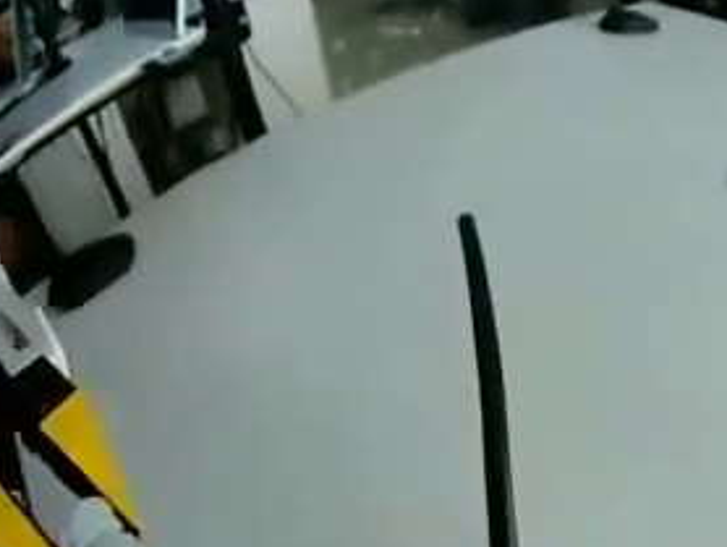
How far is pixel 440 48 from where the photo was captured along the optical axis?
10.179 ft

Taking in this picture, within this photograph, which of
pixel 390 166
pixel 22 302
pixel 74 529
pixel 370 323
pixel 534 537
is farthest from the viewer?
pixel 390 166

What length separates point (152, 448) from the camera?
31.6cm

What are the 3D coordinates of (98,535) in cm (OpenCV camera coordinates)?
(-7.9, 6.8, 13.1)

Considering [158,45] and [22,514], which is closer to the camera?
[22,514]

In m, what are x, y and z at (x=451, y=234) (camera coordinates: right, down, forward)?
(0.064, -0.030, 0.408)

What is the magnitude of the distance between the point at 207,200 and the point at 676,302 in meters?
0.439

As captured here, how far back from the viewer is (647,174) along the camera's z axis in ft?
1.391

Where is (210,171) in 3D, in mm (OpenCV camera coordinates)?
(-175, -118, 605)

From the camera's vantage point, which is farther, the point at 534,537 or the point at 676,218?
the point at 676,218

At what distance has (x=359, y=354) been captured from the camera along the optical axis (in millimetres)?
333

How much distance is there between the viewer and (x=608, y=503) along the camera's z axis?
0.221 m

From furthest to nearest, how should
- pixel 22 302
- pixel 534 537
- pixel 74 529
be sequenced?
pixel 534 537, pixel 22 302, pixel 74 529

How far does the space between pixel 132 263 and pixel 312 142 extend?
0.750 feet

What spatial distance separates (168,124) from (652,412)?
2446mm

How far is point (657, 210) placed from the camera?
1.257 ft

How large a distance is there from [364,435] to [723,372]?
0.671 ft

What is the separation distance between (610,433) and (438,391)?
0.097 m

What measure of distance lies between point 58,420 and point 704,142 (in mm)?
549

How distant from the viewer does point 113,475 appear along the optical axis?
15.4 centimetres

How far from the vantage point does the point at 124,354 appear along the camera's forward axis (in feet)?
1.293

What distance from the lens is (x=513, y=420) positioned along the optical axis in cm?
27.0
